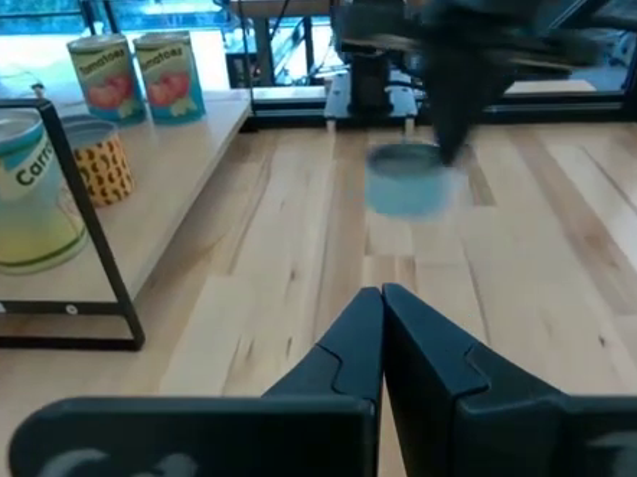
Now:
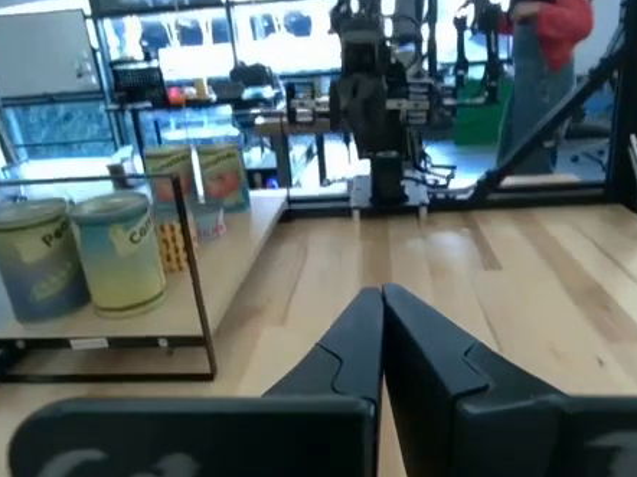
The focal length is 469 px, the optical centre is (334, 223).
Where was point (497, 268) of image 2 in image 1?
[490, 203]
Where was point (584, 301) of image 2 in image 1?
[587, 254]
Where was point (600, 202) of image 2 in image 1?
[614, 118]
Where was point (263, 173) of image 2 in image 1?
[244, 58]
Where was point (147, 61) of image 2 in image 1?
out of view
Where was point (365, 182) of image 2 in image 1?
[345, 84]
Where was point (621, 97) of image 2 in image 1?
out of view
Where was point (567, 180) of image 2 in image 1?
[581, 90]
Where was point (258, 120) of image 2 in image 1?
out of view
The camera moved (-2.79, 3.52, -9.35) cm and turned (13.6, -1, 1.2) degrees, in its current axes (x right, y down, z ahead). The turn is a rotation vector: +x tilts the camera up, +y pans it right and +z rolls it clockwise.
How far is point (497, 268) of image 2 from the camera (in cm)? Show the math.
In image 1: (490, 203)
Lens distortion: small
Without the rotation = (490, 203) rotated by (-13.6, 1, -1.2) degrees = (503, 312)
Shift in y = 312 - 268 = 44 px
Pixels from centre = 312 - 223 = 89 px
Depth = (focal length * move down - pixels from centre * move ahead) / shift = (469 * 3.52 - 89 * (-9.35)) / 44 = (1650.88 - (-832.15)) / 44 = 2483.03 / 44 = 56.4 cm
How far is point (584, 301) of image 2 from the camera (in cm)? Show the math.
In image 1: (587, 254)
Lens distortion: small
Without the rotation = (587, 254) rotated by (-13.6, 1, -1.2) degrees = (611, 365)
Shift in y = 365 - 301 = 64 px
Pixels from centre = 365 - 223 = 142 px
Depth = (focal length * move down - pixels from centre * move ahead) / shift = (469 * 3.52 - 142 * (-9.35)) / 64 = (1650.88 - (-1327.7)) / 64 = 2978.58 / 64 = 46.5 cm
